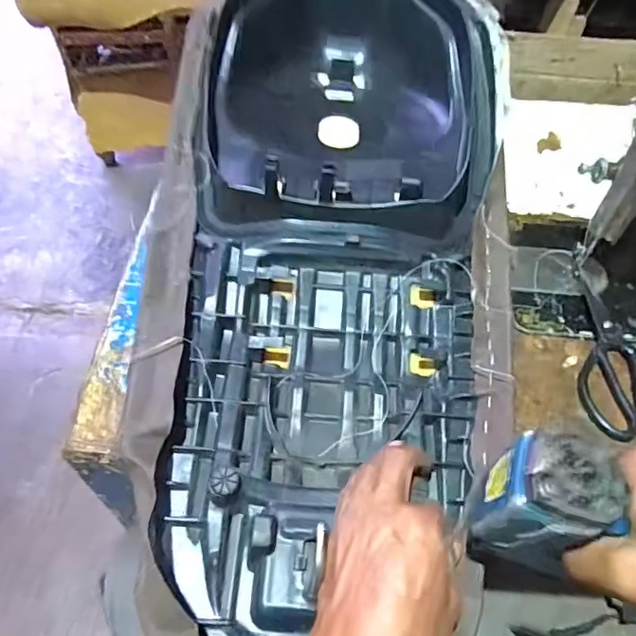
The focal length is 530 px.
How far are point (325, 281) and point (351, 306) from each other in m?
0.03

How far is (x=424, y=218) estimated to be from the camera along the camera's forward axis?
20.11 inches

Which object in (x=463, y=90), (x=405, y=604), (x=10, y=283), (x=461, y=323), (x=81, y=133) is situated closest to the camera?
(x=405, y=604)

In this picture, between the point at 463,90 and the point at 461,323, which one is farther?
the point at 463,90

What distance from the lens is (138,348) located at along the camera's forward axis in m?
0.42

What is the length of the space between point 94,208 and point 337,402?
1.69 m

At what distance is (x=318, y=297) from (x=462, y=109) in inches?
9.80

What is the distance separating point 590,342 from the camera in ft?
1.72

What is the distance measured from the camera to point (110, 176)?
198.5 cm

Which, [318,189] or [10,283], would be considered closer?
[318,189]

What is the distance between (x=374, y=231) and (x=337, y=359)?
0.421ft

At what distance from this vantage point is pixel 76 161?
6.454 ft

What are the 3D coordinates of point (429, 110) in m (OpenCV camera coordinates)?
(0.117, -0.211, 0.569)

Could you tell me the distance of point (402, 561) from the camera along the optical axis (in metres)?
0.28

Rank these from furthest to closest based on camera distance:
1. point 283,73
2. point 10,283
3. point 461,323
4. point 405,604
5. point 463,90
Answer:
point 10,283
point 283,73
point 463,90
point 461,323
point 405,604

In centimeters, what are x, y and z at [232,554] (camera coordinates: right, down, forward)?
(-5.9, 16.6, 35.9)

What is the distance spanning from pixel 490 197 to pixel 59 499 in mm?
1008

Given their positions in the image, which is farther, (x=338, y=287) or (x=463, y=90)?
(x=463, y=90)

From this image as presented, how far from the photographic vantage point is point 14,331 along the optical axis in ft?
4.83

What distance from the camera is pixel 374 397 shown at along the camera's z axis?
438 millimetres

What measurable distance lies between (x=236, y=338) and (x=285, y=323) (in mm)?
46

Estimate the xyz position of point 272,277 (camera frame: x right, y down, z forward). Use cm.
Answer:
(-4.0, -3.3, 48.4)

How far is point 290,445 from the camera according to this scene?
1.355ft
